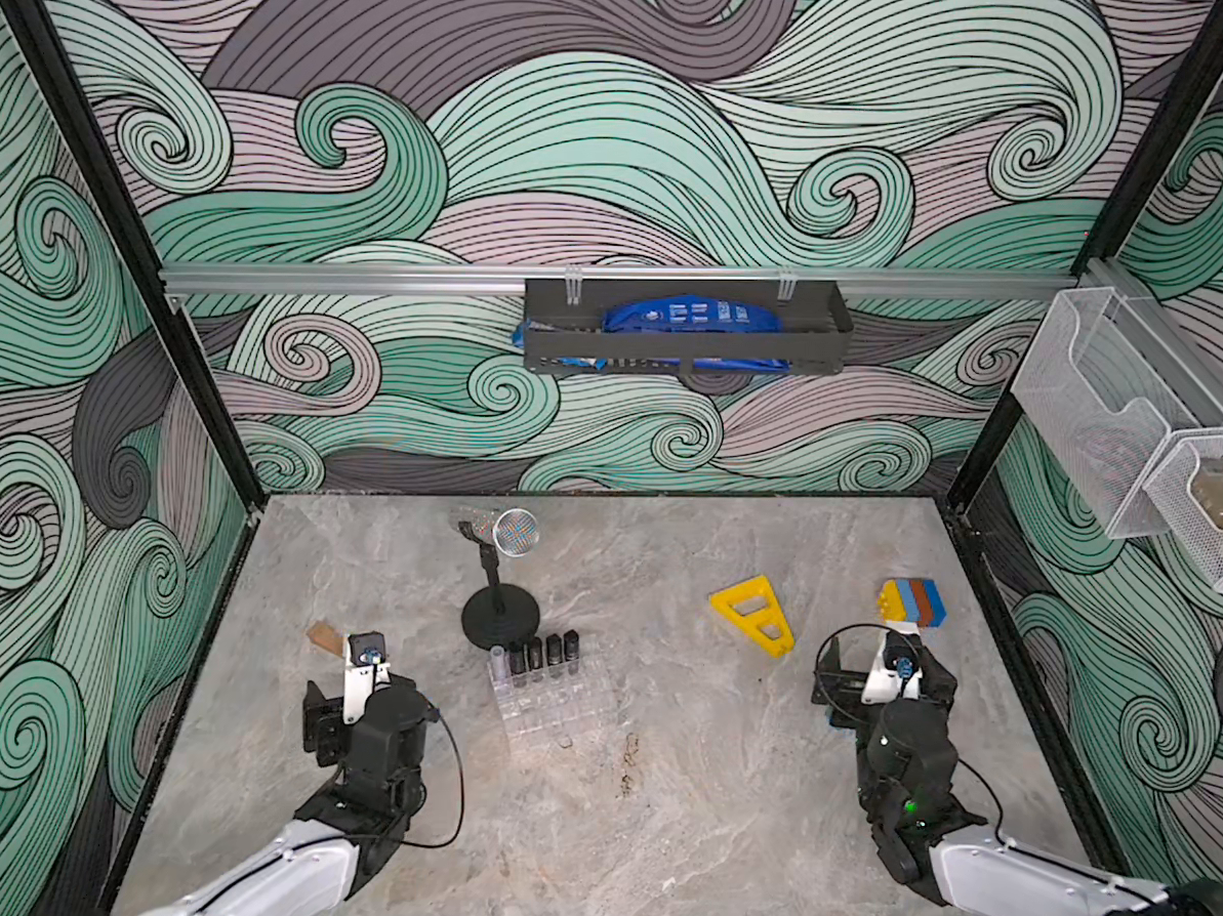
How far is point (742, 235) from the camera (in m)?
0.95
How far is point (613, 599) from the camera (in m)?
1.11
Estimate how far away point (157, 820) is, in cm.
88.8
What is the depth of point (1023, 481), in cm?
112.3
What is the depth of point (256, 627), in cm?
106.7
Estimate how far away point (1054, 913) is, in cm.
51.6
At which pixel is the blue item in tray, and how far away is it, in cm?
(673, 315), 94.5 cm
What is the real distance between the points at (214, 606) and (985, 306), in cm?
120.1
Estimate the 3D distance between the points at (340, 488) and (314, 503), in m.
0.06
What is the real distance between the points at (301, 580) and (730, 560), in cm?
65.5
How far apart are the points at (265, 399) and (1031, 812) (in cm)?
119.5
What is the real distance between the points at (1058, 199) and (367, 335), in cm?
90.8
